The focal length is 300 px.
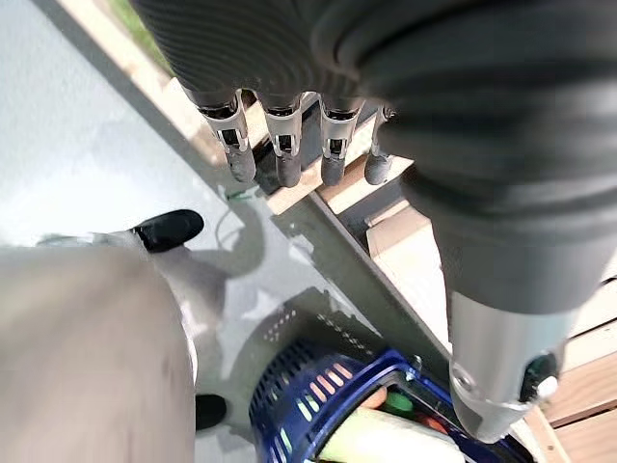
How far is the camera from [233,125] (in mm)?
130

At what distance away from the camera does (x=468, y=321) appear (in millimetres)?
74

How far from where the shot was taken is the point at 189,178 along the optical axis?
65.1 centimetres

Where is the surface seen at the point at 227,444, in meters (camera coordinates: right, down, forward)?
(-0.203, 0.445, 0.696)

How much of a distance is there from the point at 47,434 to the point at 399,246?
0.277 meters

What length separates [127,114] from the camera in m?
0.612

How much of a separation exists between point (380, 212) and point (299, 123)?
0.186m

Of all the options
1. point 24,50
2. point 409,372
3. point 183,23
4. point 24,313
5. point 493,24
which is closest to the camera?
point 493,24

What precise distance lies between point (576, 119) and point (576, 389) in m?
0.617

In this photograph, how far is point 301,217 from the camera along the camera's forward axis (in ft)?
2.421

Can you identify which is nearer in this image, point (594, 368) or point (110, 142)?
point (594, 368)

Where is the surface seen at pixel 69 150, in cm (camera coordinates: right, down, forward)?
(-46.9, -18.8, 57.8)

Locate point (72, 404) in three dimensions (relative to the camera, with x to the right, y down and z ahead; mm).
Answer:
(-97, 62, 121)

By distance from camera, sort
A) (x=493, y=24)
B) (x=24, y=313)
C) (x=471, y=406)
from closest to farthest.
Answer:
(x=493, y=24)
(x=471, y=406)
(x=24, y=313)

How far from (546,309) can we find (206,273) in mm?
677

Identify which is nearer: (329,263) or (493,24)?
(493,24)

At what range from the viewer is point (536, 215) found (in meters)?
0.053

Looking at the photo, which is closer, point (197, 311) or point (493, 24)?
point (493, 24)

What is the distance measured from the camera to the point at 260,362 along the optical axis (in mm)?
716

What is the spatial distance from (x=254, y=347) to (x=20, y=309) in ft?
2.009

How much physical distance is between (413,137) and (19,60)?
0.809m

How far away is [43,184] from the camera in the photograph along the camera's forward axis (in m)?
0.570

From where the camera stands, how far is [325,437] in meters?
0.377
